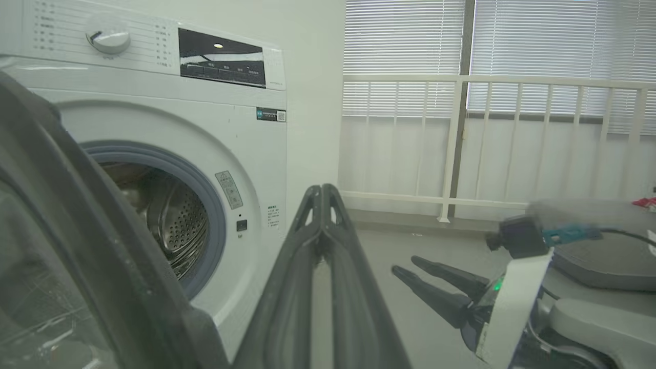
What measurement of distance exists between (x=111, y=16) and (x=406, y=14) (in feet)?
6.266

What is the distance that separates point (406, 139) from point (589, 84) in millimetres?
1207

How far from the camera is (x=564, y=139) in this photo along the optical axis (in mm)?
1676

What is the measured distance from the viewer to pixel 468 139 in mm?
1882

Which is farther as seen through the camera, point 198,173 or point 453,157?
point 453,157

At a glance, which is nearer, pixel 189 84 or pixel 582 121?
pixel 189 84

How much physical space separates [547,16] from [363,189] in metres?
1.720

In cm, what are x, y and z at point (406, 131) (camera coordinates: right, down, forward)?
(63.3, -35.5, 197.6)

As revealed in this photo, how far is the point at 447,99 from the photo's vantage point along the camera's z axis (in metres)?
1.847

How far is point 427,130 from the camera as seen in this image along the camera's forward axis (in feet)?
6.354

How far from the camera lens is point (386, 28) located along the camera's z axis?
1.818 meters

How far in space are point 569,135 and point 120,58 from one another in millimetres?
2372

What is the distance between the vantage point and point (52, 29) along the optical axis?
0.323 m

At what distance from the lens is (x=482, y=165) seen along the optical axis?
1.882 m

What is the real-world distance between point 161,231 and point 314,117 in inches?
31.69

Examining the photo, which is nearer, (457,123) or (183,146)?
(183,146)

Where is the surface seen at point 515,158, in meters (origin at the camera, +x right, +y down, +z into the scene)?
(1.385, -0.136, 1.799)

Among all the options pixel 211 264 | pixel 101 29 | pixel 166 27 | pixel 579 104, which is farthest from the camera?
pixel 579 104

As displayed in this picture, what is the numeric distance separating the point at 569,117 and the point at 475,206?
2.822ft

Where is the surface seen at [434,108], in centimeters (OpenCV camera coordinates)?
(82.1, -51.7, 188.3)

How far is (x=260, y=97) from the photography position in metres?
0.502

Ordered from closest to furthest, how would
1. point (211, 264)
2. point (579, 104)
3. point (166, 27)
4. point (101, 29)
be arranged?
point (101, 29)
point (166, 27)
point (211, 264)
point (579, 104)

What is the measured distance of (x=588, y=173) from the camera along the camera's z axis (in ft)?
5.463
